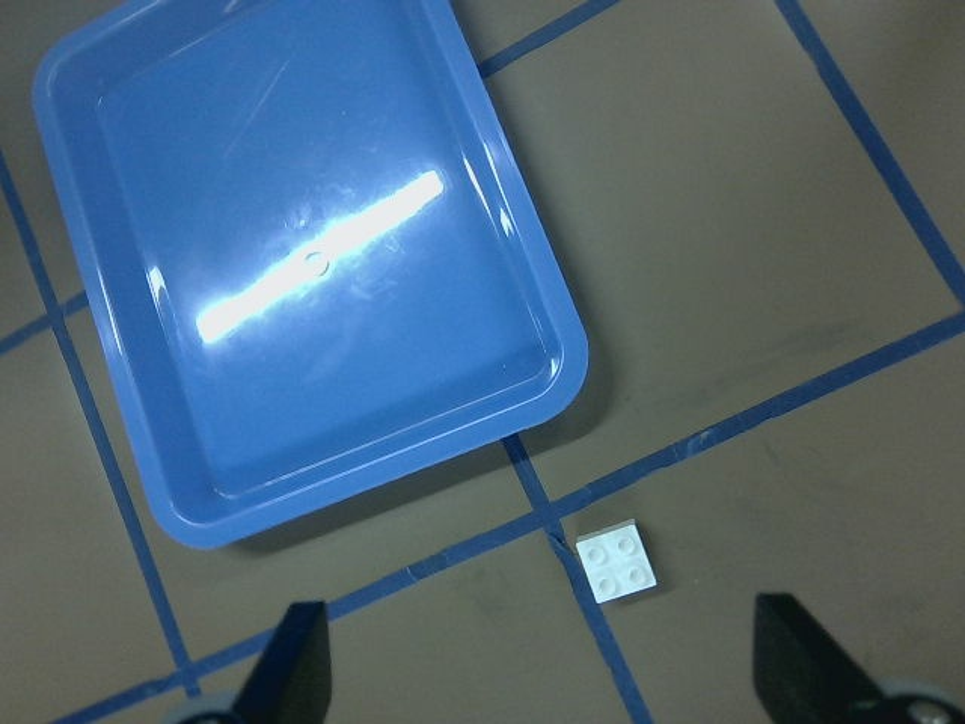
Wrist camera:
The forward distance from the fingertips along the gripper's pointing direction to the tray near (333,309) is 265 millimetres.
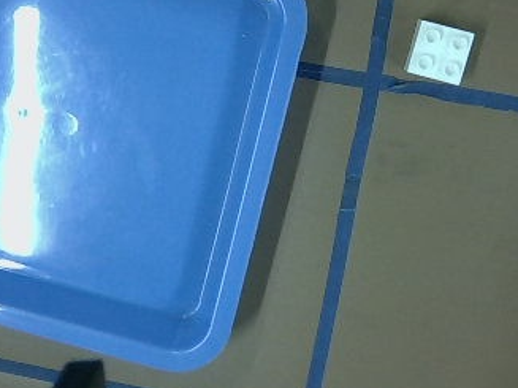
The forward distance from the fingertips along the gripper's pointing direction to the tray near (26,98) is 325 millimetres.
